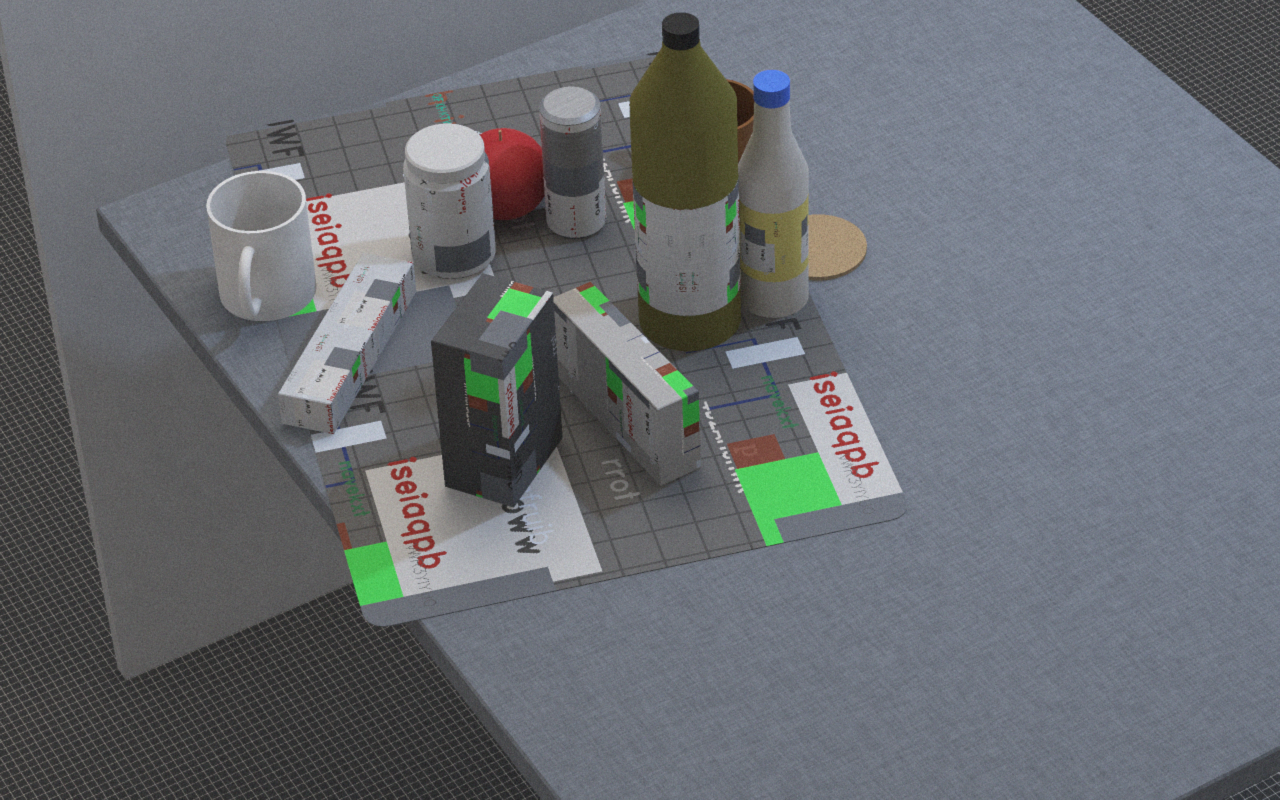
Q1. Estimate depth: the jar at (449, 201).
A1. 3.04 m

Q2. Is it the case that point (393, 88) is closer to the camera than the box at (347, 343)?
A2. no

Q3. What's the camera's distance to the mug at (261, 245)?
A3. 3.01 m

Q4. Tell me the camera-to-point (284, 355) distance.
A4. 3.04 m

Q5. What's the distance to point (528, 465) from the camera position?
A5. 2.89 m

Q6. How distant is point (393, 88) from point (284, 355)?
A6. 0.54 m

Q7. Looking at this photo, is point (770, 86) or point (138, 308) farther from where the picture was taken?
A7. point (138, 308)

